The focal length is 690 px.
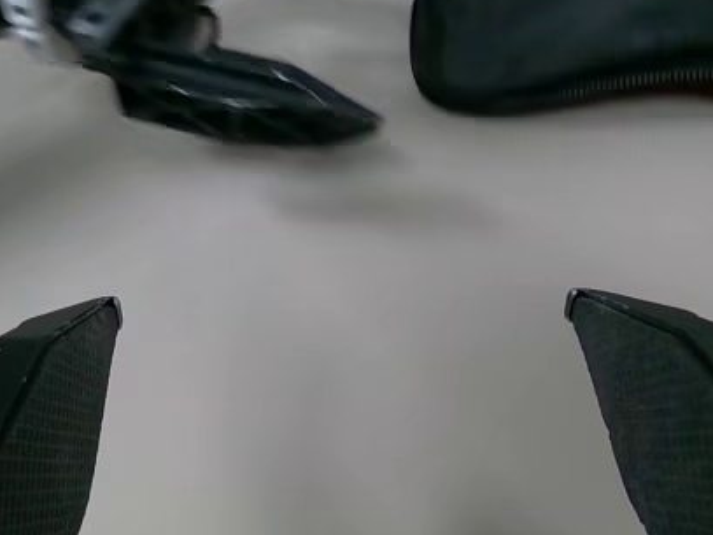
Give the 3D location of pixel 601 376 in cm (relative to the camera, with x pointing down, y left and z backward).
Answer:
(1.5, -3.3, -10.0)

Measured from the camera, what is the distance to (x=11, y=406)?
0.210 ft

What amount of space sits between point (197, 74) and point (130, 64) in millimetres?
21

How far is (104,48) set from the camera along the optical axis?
0.189 metres

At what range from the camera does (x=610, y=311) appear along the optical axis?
9.6cm

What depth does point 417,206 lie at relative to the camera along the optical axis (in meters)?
0.221

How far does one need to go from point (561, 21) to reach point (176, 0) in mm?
131

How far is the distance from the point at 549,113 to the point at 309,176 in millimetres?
84

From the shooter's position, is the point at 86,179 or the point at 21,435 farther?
the point at 86,179

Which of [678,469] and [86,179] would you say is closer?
[678,469]

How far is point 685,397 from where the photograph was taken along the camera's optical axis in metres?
0.079

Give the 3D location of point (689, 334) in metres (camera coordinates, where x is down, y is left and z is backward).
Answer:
(0.007, -0.037, -0.082)

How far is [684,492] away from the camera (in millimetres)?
81

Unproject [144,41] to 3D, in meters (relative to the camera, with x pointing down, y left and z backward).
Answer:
(-0.067, 0.063, -0.198)

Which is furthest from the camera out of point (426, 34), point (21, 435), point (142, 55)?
point (426, 34)

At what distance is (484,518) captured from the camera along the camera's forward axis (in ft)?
0.464

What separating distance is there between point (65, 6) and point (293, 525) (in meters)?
0.162

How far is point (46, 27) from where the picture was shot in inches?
8.03

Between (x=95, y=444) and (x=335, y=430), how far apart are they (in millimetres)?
85

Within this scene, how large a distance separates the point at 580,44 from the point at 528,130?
3.2 cm

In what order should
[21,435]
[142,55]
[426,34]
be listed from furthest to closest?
[426,34] > [142,55] > [21,435]

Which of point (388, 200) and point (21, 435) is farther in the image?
point (388, 200)

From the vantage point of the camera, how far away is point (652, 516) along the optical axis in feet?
0.286
